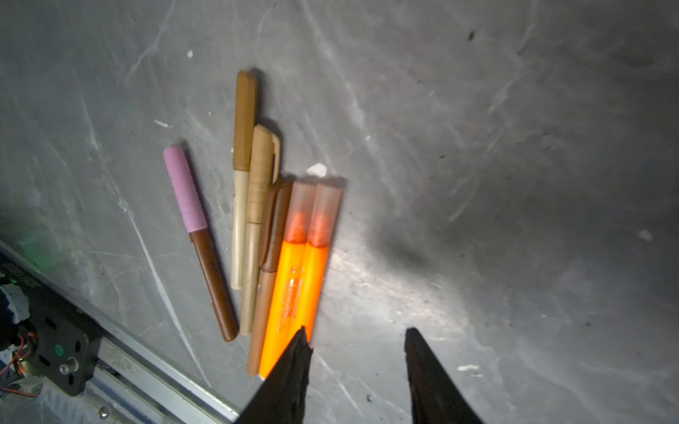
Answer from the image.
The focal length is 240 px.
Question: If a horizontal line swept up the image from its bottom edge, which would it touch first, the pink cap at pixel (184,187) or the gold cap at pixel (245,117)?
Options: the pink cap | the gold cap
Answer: the pink cap

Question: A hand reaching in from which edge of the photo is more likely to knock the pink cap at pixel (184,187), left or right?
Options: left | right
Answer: left

